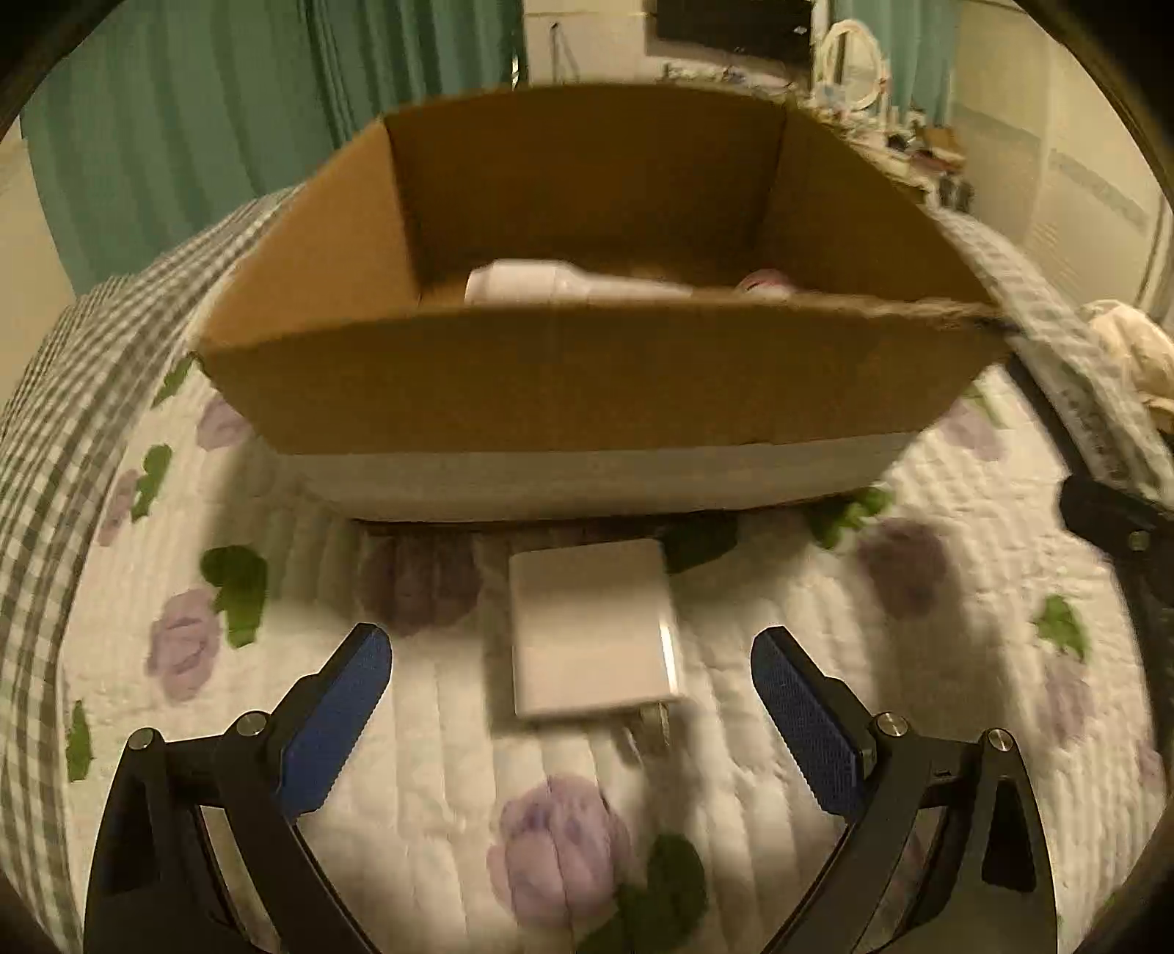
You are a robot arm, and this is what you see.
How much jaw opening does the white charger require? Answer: about 5.0 centimeters
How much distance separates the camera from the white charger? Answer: about 12.9 centimeters
